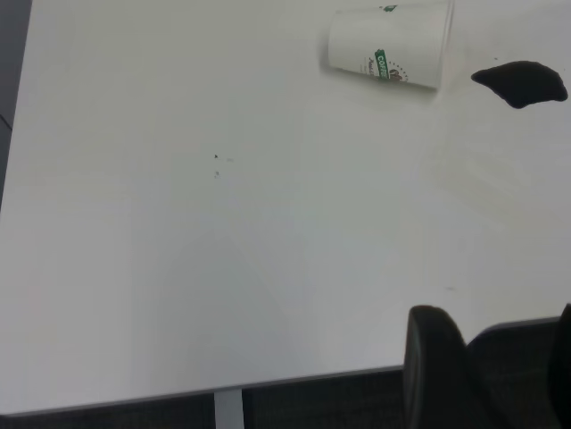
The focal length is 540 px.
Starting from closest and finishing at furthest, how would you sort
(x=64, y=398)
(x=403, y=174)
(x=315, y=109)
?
(x=64, y=398) < (x=403, y=174) < (x=315, y=109)

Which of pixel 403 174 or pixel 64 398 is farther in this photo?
pixel 403 174

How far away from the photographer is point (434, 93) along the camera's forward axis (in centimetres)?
60.0

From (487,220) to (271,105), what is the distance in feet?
0.842

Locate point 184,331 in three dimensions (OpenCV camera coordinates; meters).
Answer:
(-0.096, 0.099, 0.490)

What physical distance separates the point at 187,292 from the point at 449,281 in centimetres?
24.0

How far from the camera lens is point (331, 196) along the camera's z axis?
0.547m

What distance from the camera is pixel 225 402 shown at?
1162mm

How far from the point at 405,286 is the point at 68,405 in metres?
0.309

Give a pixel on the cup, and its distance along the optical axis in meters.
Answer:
(389,47), 0.577 meters

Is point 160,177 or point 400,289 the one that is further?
point 160,177

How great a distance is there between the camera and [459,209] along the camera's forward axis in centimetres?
53.3

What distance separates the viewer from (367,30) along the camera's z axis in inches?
22.76

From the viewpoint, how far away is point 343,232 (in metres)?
0.527

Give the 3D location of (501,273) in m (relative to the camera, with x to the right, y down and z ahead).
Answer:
(0.191, 0.047, 0.501)

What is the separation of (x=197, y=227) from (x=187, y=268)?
4.4cm

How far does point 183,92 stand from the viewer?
0.616 metres

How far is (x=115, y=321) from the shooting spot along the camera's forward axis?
498 millimetres
